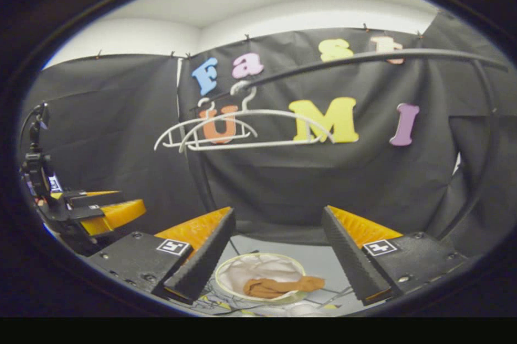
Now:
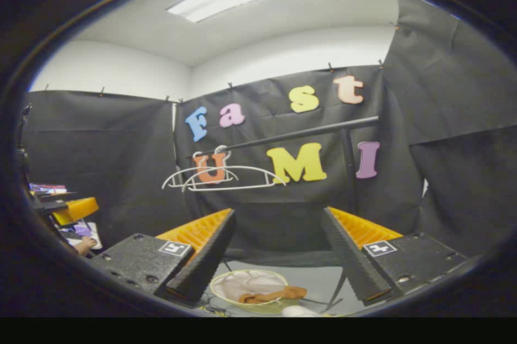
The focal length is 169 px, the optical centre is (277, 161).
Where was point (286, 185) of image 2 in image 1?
[309, 146]
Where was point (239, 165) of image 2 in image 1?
[255, 120]
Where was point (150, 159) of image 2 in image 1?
[147, 120]
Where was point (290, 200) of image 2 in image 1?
[312, 165]
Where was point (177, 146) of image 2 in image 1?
[181, 101]
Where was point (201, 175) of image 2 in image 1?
[206, 130]
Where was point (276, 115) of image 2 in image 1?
[302, 65]
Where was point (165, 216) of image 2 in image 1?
[164, 185]
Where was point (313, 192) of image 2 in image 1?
[340, 156]
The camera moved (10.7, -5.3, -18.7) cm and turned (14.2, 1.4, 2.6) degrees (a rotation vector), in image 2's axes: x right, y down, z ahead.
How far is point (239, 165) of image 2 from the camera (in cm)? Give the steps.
Same point in image 1: (255, 120)
Lens distortion: too large to triangulate
Estimated depth: about 117.3 cm
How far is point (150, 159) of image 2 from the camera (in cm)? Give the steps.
Same point in image 1: (147, 120)
Lens distortion: too large to triangulate
Estimated depth: about 98.6 cm
